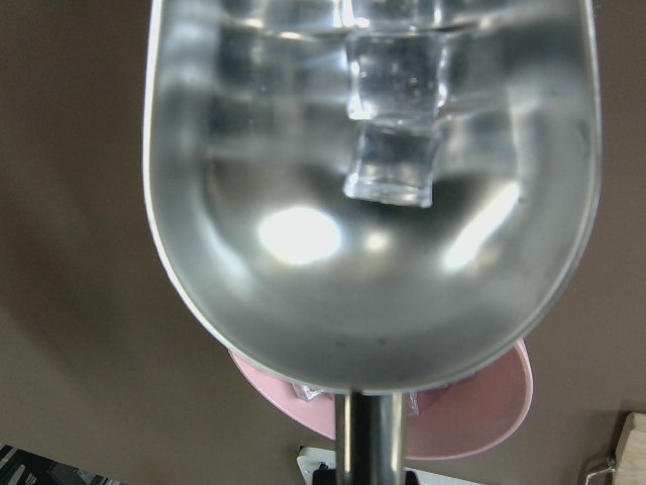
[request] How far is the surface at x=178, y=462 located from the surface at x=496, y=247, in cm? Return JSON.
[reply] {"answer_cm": 79.9}
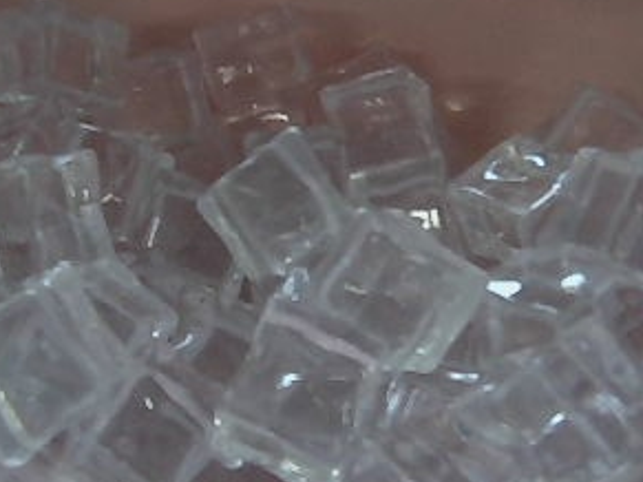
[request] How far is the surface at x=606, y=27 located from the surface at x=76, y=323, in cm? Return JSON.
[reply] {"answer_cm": 13.8}
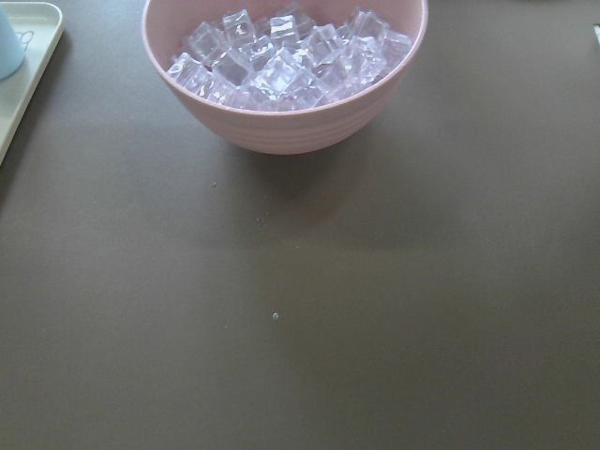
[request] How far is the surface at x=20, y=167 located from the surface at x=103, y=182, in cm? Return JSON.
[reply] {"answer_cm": 8.2}
